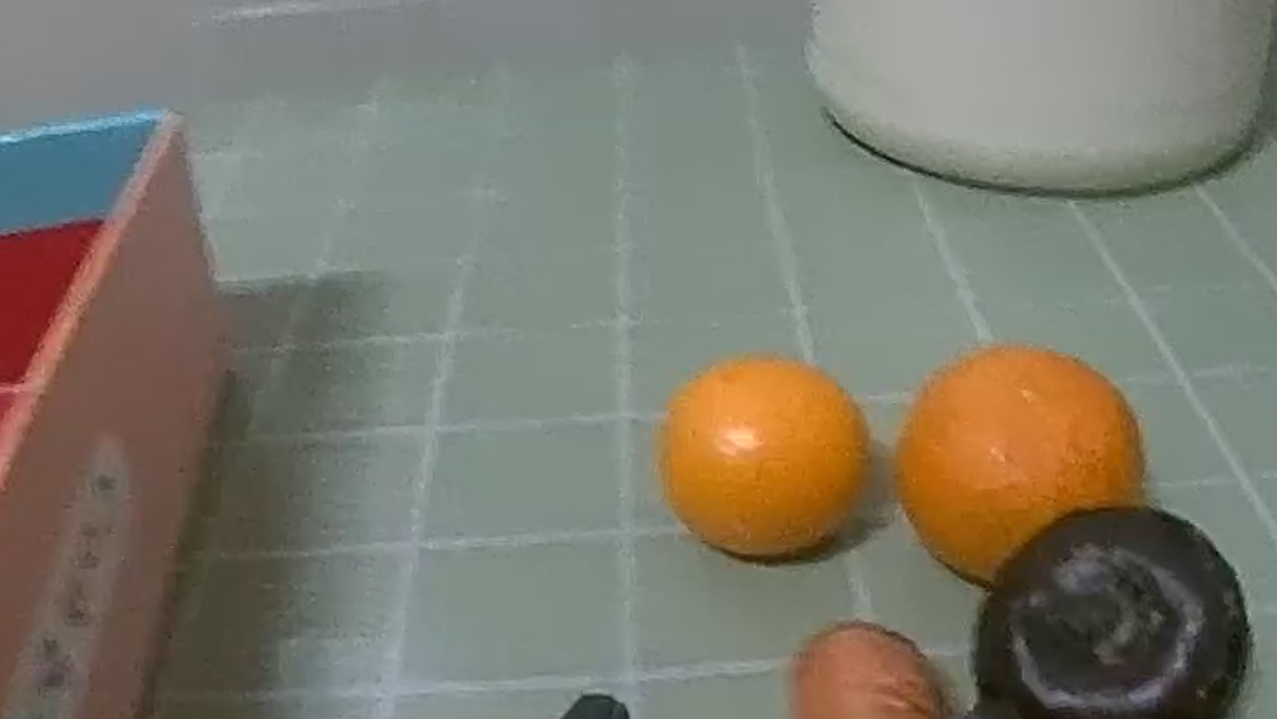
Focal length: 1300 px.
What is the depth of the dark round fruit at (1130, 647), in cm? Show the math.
True size ≈ 3.7 cm
Edge pixels: (1004, 568), (1231, 711)
Size in the image = √((1231 − 1004)² + (711 − 568)²) = 268 px
Distance from the camera = focal length × true size / size in the image = 1300 × 3.7 / 268 = 17.9 cm
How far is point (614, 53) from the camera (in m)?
0.446
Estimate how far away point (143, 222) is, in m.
0.197
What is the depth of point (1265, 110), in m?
0.378
